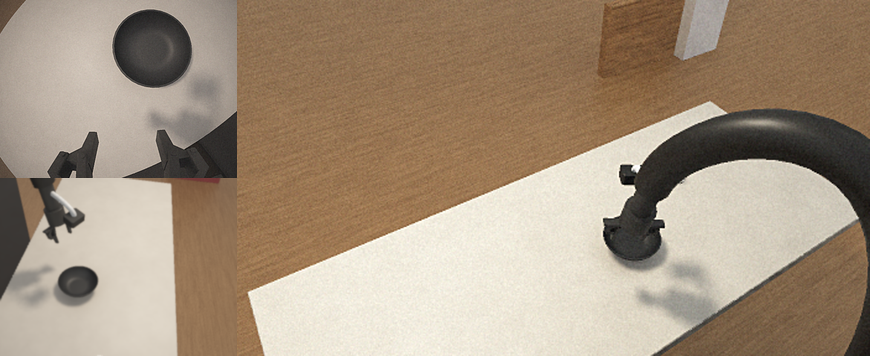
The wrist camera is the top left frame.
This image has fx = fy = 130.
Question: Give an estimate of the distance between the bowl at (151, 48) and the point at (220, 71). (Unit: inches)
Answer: 6.3

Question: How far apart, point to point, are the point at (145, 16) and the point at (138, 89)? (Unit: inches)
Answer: 5.2

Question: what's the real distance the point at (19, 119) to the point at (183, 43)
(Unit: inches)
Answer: 17.3

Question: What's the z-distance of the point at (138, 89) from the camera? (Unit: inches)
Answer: 9.2

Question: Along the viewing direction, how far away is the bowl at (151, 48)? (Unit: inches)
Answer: 8.5

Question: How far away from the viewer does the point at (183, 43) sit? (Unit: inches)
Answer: 7.5

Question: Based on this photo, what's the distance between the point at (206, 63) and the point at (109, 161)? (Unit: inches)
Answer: 11.9

